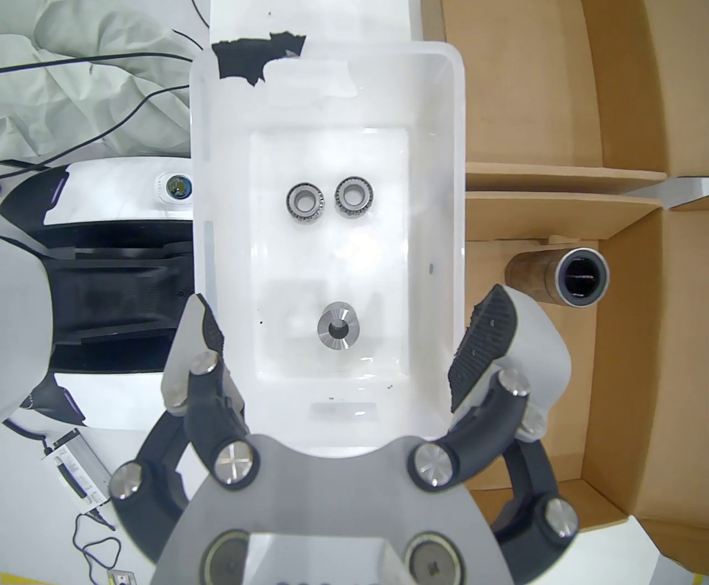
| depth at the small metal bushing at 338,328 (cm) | 23.4 |
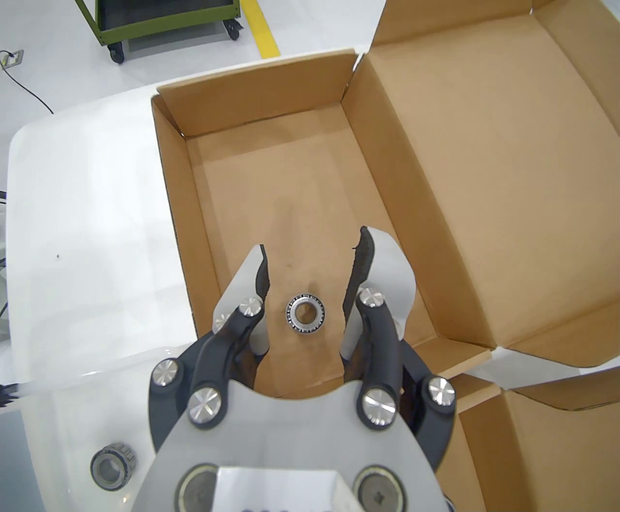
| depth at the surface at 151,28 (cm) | 95.1 |
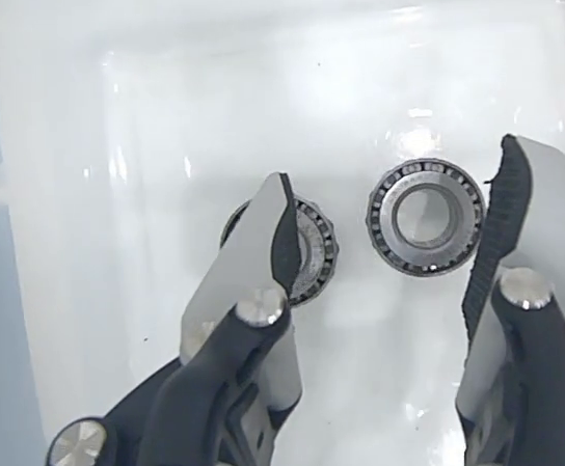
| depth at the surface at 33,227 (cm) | 19.9 |
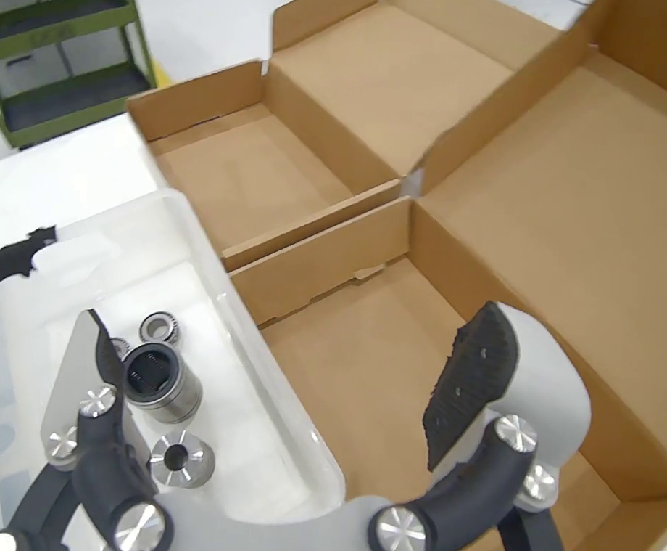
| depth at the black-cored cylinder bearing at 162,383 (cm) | 25.4 |
